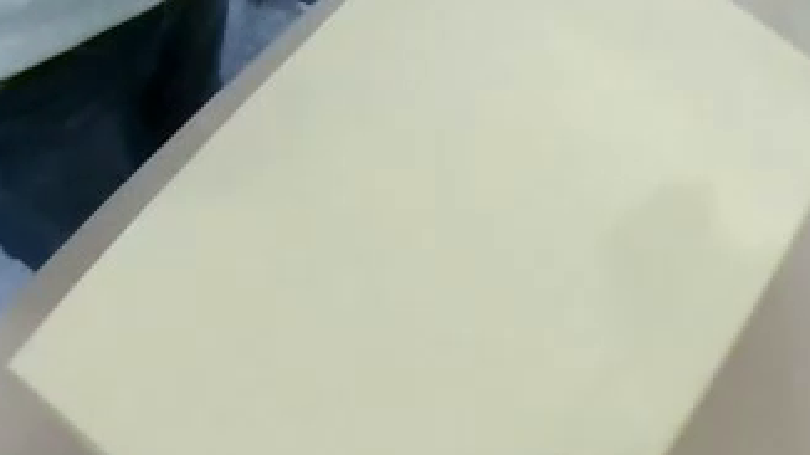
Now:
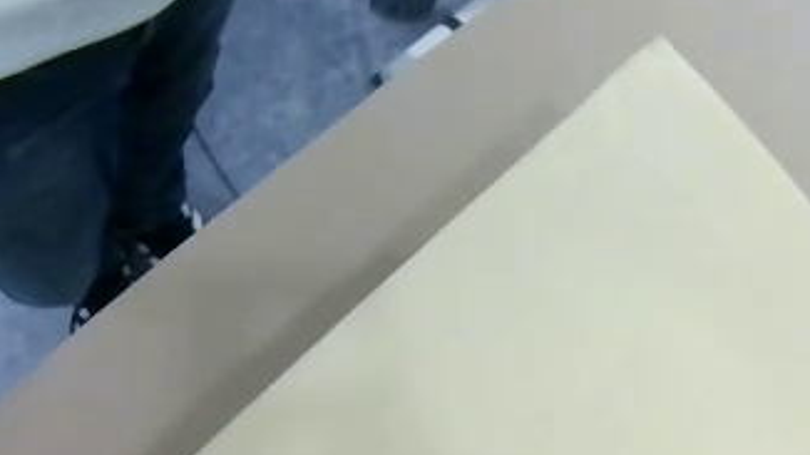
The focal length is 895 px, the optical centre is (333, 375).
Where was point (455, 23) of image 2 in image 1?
hidden
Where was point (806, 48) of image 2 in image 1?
out of view
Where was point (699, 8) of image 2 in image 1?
out of view
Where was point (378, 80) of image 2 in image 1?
hidden
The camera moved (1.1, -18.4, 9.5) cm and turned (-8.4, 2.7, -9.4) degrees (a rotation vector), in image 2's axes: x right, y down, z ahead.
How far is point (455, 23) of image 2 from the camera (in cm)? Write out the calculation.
Same point in image 1: hidden, so can't triangulate
Estimated depth ≈ 136.2 cm
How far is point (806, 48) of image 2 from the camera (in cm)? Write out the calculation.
Same point in image 1: out of view, so can't triangulate
Estimated depth ≈ 39.4 cm
